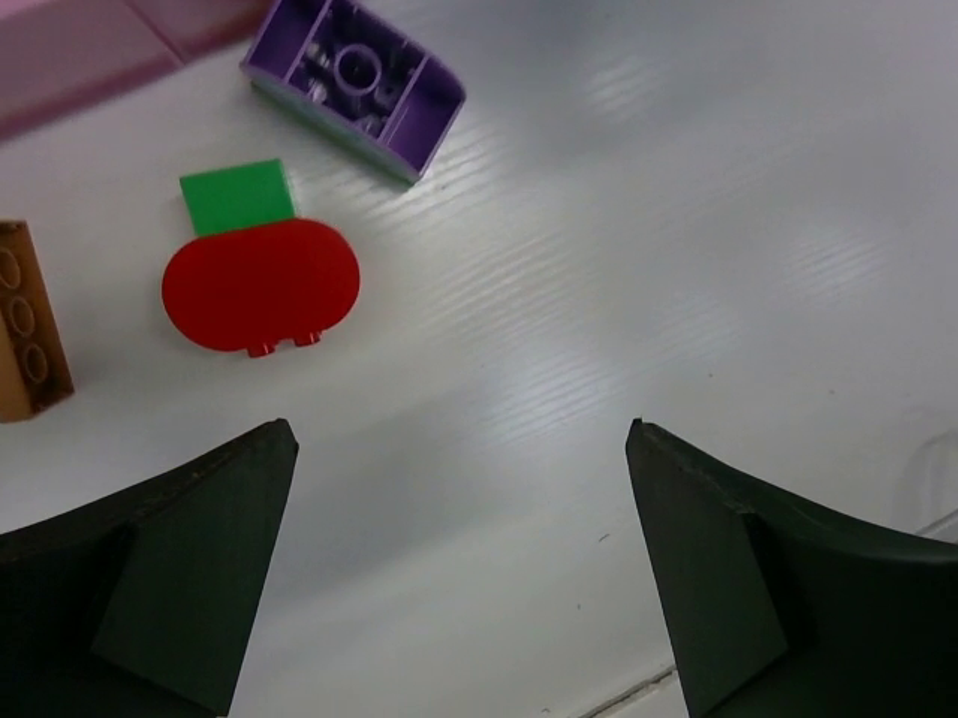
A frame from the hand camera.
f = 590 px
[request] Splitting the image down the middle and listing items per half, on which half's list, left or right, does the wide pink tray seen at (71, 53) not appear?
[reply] right
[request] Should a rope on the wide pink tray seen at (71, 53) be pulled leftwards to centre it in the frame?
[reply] no
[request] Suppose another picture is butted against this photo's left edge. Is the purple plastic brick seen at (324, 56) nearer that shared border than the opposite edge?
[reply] yes
